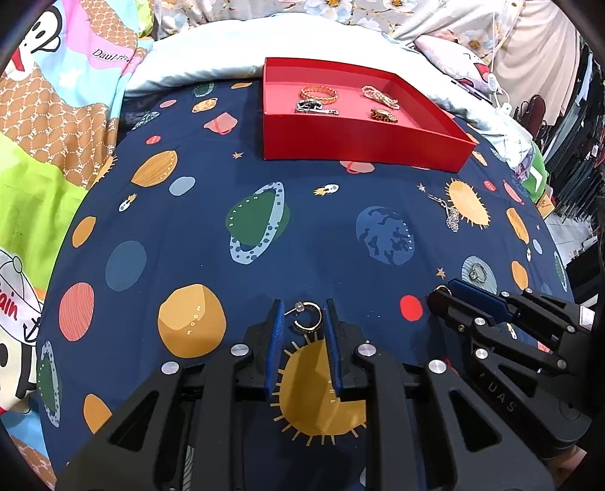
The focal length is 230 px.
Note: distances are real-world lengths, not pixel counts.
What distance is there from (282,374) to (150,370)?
8.1 cm

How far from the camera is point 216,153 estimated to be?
0.21 metres

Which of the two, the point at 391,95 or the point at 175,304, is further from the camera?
the point at 391,95

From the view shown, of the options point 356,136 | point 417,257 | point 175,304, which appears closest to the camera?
point 175,304

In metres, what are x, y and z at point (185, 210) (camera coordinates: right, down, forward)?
(-0.093, -0.027, 0.166)

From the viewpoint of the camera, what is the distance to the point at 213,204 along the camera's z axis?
17.2 cm

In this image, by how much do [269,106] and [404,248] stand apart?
24.2 centimetres

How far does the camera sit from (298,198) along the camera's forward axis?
18.2 centimetres

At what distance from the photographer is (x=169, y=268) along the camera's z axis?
140mm

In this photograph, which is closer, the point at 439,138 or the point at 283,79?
the point at 439,138

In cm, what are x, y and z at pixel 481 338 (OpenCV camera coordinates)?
(9.3, 4.9, 8.8)

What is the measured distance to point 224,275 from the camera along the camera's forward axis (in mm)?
144

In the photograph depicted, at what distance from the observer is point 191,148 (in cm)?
20.8

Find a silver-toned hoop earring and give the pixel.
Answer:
(318,317)

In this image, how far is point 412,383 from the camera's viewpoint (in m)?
0.06

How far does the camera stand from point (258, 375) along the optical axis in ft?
0.22

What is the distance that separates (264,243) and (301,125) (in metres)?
0.10

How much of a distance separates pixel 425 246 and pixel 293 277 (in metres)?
0.11
